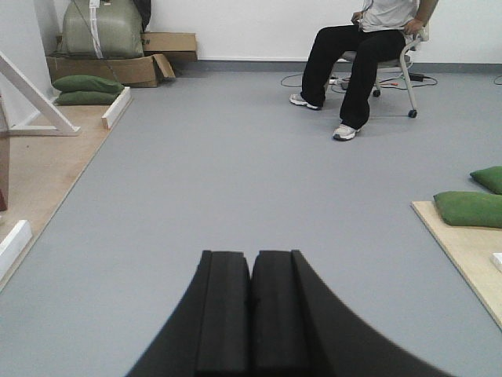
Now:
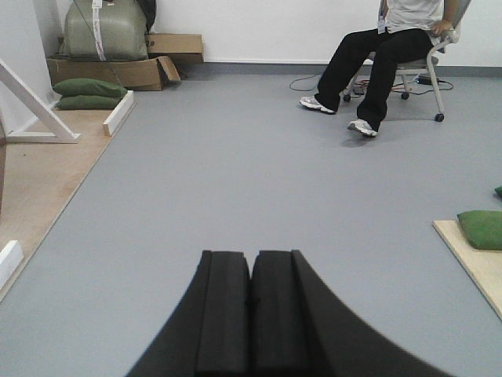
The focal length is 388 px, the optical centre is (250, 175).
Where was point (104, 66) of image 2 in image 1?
[102, 63]
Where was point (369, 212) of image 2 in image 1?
[352, 195]
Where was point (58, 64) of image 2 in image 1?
[57, 61]
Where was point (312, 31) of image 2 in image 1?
[302, 30]
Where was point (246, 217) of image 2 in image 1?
[239, 201]
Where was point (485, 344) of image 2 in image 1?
[454, 305]
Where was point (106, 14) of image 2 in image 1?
[103, 13]
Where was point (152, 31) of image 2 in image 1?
[147, 29]
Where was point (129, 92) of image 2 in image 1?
[126, 88]
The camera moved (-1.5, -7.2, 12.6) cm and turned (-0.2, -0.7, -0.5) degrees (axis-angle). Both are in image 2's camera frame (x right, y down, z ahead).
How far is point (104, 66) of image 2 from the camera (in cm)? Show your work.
Match in image 1: (102, 63)
Lens distortion: small
Without the rotation = (102, 63) rotated by (0.2, 0.7, 0.5) degrees = (108, 61)
Shift in y = 61 - 66 = -5 px, too small to triangulate
Depth by eye ~ 310.1 cm
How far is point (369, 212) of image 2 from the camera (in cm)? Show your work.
Match in image 1: (352, 195)
Lens distortion: small
Without the rotation = (352, 195) rotated by (0.2, 0.7, 0.5) degrees = (357, 195)
Shift in y = 195 - 212 = -17 px
Pixels from centre = 195 - 175 = 20 px
Depth = (focal length * move down - pixels from centre * move ahead) / shift = (388 * (-7.2) - 20 * 12.6) / (-17) = (-2793.6 - 252) / (-17) = -3045.6 / (-17) = 179.2 cm
